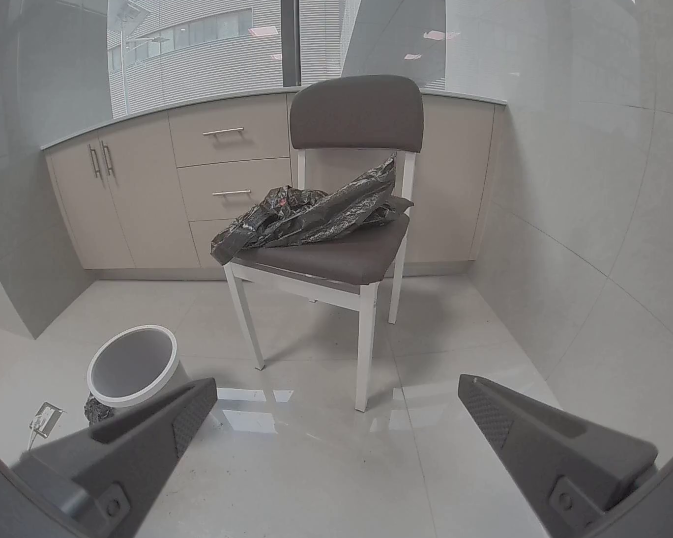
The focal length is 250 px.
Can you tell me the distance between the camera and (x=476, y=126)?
77.6 centimetres

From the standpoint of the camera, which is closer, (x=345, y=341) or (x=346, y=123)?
(x=346, y=123)

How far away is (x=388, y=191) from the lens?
45.3 cm

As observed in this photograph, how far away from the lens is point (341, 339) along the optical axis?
86.7 cm

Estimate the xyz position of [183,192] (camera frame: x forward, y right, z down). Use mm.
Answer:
(878, -605, -295)

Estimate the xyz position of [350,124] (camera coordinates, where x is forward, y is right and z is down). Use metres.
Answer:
(0.630, 0.038, -0.393)

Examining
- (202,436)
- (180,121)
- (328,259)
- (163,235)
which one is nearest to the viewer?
(328,259)

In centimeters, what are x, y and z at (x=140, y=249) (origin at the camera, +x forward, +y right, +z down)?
(99.7, -91.2, -8.2)

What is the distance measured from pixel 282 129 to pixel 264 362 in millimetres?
770

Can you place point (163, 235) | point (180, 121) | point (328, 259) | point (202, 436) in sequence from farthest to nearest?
point (163, 235), point (180, 121), point (202, 436), point (328, 259)

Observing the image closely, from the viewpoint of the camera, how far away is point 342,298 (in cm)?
46.4

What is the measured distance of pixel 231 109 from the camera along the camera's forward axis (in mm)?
732

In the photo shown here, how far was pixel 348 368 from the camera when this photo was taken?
76.0 centimetres

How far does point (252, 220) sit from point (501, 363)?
0.866m

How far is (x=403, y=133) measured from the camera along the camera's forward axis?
589 mm

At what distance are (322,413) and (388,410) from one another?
0.578ft

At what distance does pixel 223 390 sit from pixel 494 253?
1.093 m

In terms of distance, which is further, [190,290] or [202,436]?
[190,290]

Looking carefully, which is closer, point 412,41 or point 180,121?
point 180,121

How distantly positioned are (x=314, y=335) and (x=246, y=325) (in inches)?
11.53

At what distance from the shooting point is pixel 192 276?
1144 millimetres

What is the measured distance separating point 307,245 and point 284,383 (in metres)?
0.467

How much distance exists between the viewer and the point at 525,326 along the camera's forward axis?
2.484 ft
